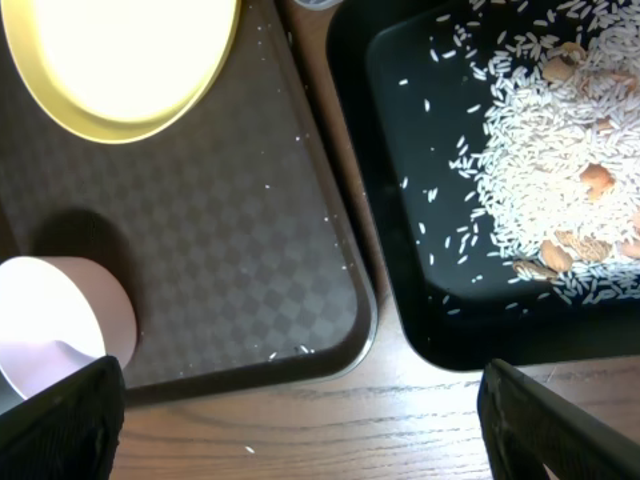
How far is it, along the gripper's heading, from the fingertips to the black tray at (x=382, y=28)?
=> 17.9 centimeters
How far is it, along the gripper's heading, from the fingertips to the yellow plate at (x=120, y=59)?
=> 24.1 centimeters
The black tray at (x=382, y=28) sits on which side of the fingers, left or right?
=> Right
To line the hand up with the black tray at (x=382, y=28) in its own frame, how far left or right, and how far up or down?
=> Right by 4.4 centimeters, up by 7.7 centimeters
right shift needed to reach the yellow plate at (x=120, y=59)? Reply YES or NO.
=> NO
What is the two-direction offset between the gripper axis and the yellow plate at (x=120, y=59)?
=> Left by 12.0 centimeters, up by 6.0 centimeters
